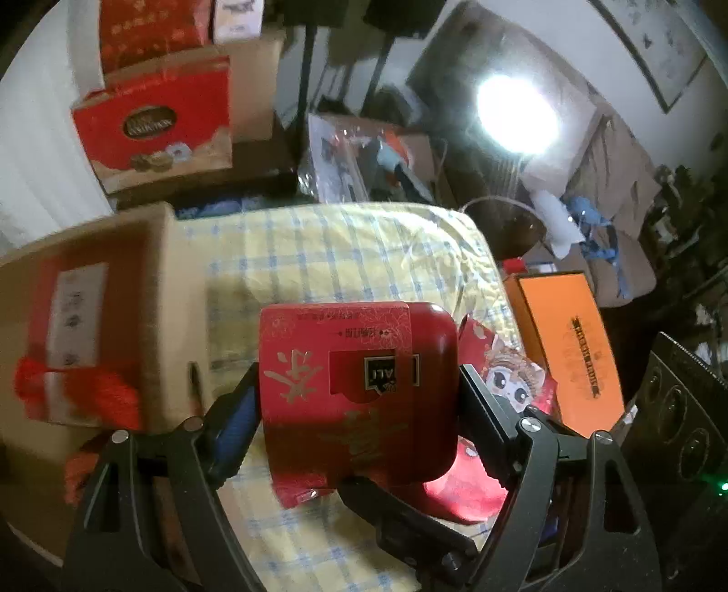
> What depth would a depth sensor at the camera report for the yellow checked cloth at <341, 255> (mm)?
289
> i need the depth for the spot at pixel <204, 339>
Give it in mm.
203
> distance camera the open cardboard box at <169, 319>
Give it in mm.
126
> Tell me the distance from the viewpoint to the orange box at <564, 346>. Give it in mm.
314
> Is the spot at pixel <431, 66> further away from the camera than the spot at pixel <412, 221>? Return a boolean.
True
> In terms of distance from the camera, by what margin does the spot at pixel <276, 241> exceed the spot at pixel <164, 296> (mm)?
151
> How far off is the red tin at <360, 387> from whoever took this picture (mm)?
93
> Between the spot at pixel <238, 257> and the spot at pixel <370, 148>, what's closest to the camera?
spot at pixel <238, 257>
